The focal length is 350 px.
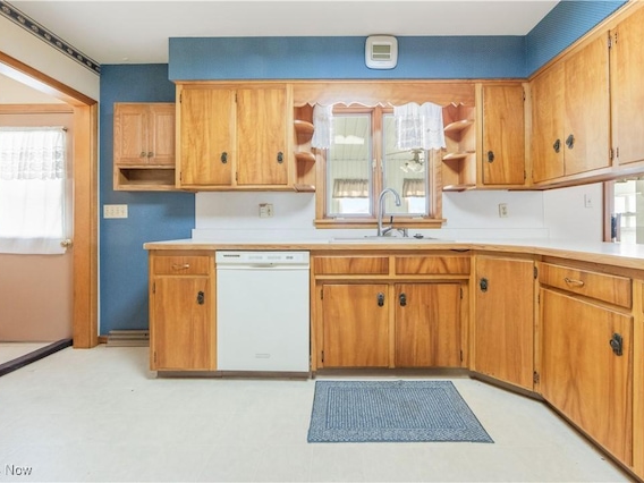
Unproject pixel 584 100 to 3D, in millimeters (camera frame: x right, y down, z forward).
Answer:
(1505, -810, 1946)

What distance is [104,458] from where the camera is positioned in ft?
5.06

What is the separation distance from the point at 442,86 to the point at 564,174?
3.38ft

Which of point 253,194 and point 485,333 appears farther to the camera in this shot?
point 253,194

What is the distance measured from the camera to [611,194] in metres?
2.65

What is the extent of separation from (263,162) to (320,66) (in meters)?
0.82

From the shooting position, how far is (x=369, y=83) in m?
2.55

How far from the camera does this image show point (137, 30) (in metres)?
2.49

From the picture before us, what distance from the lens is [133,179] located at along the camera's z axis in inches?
118

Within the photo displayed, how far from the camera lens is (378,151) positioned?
9.31 feet

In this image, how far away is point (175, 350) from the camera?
89.8 inches

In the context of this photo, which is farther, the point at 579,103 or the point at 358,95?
the point at 358,95

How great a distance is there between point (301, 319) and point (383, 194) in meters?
1.16

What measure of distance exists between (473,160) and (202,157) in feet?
6.60

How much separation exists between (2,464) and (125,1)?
2.52m

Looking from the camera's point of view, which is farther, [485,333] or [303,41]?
[303,41]

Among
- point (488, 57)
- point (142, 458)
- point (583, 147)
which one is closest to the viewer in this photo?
point (142, 458)

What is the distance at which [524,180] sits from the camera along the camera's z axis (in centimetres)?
251

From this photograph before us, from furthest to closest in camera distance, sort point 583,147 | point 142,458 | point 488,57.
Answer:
point 488,57 > point 583,147 > point 142,458

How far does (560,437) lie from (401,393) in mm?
789

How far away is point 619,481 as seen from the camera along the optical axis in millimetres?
1352

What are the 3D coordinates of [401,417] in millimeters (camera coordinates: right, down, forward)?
(419, 920, 1800)

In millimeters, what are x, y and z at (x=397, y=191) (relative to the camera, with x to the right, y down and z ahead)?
(639, -427, 2911)
